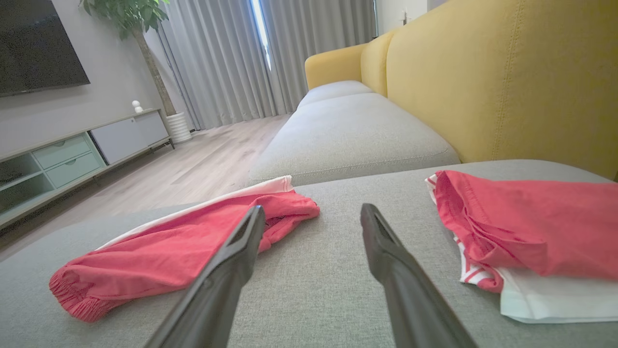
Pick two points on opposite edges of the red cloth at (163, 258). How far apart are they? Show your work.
True size ~ 28.3 cm
Edge pixels: (58, 300), (312, 201)
Apparent size = sqrt((312 - 58)**2 + (300 - 201)**2) = 273 px
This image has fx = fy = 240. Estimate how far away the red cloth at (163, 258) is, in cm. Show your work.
Depth = focal length * true size / apparent size = 240 * 28.3 / 273 = 24.9 cm
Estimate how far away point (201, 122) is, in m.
3.81
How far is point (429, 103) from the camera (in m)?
0.76
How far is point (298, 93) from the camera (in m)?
3.47
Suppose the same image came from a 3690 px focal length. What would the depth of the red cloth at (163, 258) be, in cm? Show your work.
Depth = focal length * true size / apparent size = 3690 * 28.3 / 273 = 382.5 cm
